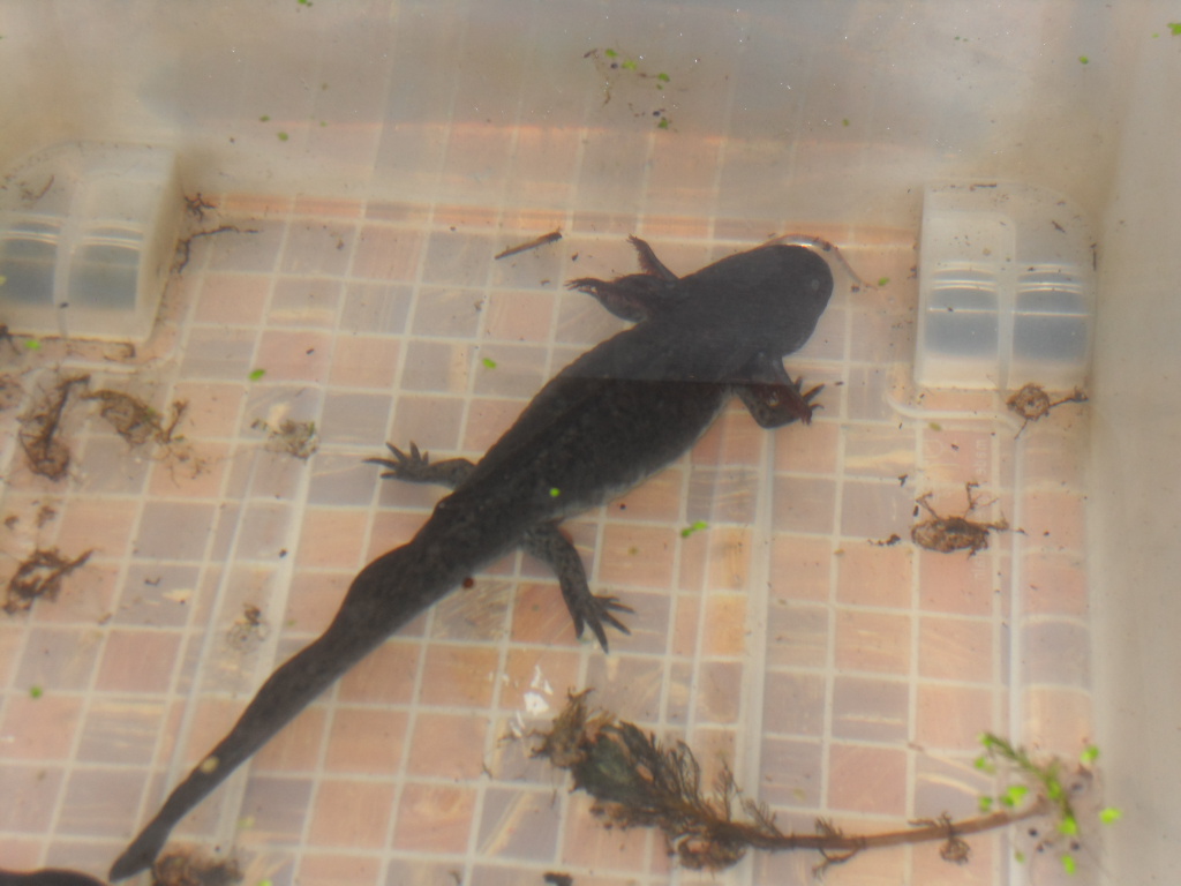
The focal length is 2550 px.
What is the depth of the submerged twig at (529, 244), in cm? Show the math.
Edge pixels: (495, 259), (562, 233)
Physical size ≈ 2.3 cm
Size in the image = √((562 - 495)² + (259 - 233)²) = 72 px
Distance from the camera = focal length · physical size / size in the image = 2550 · 2.3 / 72 = 81.5 cm
